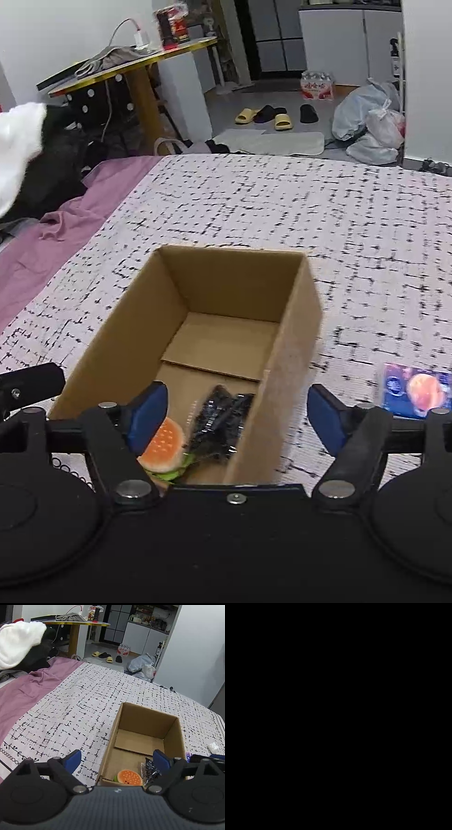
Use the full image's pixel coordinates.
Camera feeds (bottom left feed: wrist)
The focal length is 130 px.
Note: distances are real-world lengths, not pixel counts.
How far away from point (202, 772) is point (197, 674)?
5.598 ft

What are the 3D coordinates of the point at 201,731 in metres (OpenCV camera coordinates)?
(0.401, 0.059, 0.479)

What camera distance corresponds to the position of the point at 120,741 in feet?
1.126

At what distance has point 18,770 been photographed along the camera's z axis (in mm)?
68

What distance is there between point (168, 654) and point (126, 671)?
69.2 cm

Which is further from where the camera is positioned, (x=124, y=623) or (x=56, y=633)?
(x=124, y=623)

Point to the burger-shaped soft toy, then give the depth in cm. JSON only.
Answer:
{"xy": [129, 777], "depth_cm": 24.3}

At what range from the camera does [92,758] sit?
0.302 metres

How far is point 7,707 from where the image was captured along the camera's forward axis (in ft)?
1.186

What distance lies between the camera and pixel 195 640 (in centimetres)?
106.1

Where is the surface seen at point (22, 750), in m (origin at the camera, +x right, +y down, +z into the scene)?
(-0.241, 0.086, 0.274)

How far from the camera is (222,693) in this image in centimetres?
121.3

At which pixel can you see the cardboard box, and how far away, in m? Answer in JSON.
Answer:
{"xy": [147, 716], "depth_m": 0.328}

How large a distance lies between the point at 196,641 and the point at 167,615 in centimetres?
173.6

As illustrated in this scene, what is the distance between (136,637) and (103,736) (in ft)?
8.673

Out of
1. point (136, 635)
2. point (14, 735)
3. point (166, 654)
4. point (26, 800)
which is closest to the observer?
point (26, 800)

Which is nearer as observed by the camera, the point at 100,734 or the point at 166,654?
the point at 100,734

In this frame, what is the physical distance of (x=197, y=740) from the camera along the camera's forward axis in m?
0.430

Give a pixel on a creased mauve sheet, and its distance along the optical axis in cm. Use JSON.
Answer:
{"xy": [15, 695], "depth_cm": 41.7}

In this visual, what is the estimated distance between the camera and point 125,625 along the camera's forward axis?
2.567 m
